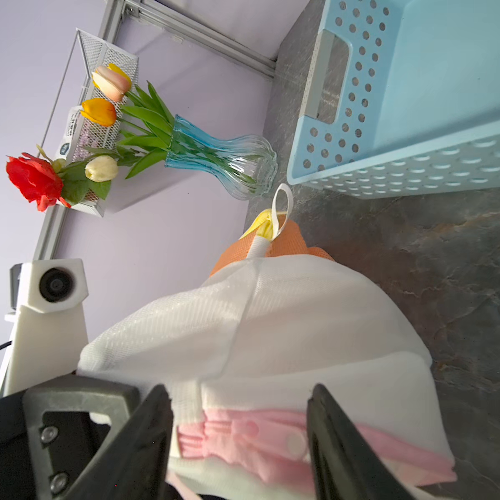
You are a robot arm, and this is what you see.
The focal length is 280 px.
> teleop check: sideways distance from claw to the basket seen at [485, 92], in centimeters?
16.9 cm right.
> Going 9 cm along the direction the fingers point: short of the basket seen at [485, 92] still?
Yes.
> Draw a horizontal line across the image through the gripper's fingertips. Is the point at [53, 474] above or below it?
Below.
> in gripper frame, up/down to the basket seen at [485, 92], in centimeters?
8.8 cm up.
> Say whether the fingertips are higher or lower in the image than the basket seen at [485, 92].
Lower.
